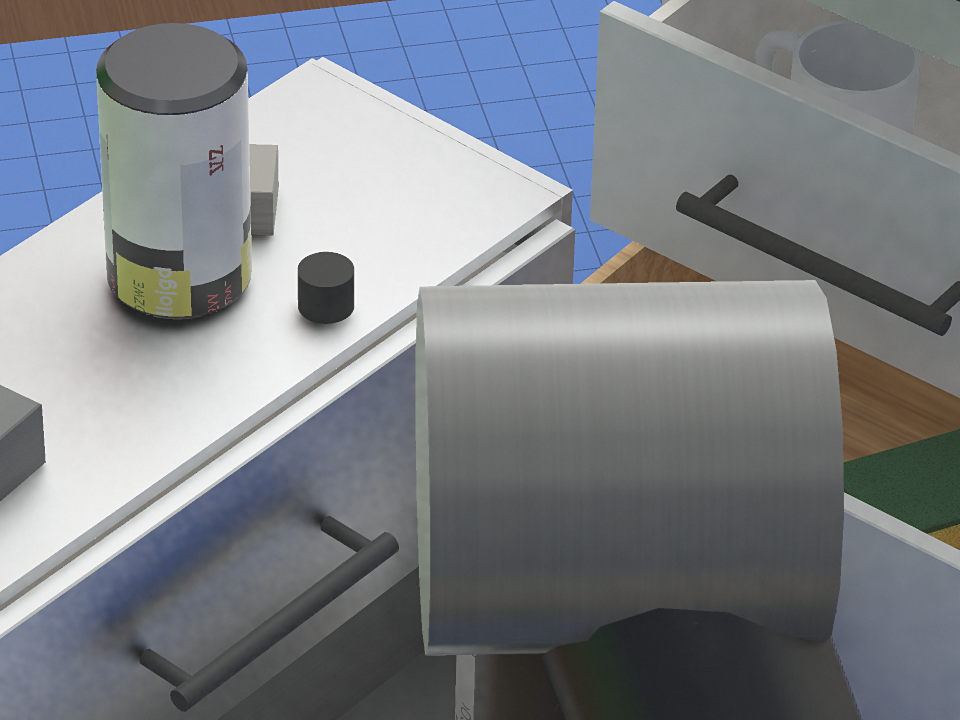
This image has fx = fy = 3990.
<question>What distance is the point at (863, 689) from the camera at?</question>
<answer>~2.0 m.</answer>
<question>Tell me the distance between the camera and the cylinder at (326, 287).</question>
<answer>~1.8 m.</answer>
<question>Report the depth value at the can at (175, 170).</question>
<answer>~1.7 m.</answer>
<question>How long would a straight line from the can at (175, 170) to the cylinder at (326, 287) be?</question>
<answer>~0.1 m.</answer>
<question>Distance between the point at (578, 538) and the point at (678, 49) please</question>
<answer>~0.9 m.</answer>
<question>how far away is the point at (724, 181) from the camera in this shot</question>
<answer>~2.0 m.</answer>
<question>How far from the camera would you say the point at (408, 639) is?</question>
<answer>~2.1 m.</answer>
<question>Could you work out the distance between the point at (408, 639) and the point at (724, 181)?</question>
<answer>~0.3 m.</answer>
